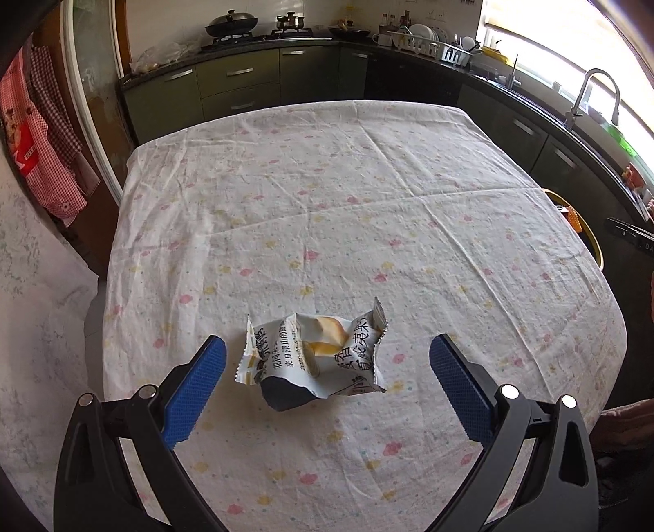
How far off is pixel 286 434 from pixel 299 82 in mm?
1618

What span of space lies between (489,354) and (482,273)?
73 millimetres

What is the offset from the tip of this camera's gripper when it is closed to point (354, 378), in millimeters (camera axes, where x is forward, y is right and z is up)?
(-17, 15, -18)

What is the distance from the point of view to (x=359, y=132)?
0.32m

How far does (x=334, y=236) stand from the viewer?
0.20m

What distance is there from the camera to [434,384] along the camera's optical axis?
0.14 meters

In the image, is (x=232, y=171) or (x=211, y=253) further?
(x=232, y=171)

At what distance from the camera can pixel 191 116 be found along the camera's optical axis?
103.7 cm

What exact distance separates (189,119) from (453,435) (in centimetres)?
154.1

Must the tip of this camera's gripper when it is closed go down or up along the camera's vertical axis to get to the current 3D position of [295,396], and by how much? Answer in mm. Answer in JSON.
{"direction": "down", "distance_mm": 25}

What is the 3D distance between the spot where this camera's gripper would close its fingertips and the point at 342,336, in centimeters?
1.2

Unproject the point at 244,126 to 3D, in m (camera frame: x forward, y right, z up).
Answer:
(0.291, -0.109, 0.196)

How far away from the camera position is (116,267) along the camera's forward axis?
170mm

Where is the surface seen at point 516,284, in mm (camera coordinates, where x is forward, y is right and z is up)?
(183, 176, -13)

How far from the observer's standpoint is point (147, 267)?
0.17 meters

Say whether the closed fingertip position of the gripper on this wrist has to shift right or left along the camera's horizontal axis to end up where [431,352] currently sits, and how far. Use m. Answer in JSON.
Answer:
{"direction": "right", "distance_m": 0.050}

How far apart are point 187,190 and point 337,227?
0.547 feet

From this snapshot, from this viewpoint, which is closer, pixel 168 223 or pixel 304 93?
pixel 168 223

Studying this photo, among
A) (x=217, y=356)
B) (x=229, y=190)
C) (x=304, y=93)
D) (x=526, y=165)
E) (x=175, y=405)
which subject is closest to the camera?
(x=175, y=405)

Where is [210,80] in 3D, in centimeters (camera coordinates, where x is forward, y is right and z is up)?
(93.7, -59.9, 98.8)

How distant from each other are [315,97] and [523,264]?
1577mm

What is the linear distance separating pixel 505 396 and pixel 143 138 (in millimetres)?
1572

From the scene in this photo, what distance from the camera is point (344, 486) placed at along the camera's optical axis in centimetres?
10.1

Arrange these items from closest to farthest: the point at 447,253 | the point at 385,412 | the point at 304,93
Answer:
1. the point at 385,412
2. the point at 447,253
3. the point at 304,93

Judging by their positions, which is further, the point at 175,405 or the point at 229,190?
the point at 229,190

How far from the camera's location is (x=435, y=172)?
0.27 metres

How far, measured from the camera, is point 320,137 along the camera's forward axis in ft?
0.99
